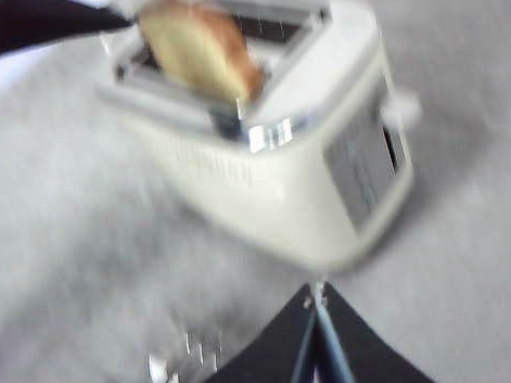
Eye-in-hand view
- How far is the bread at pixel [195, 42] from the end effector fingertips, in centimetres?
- Approx. 27.7 centimetres
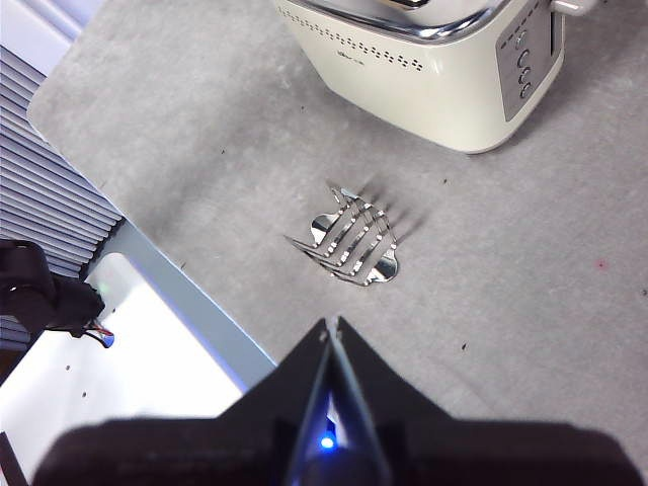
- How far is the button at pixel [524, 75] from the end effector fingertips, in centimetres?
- Approx. 33.7 centimetres
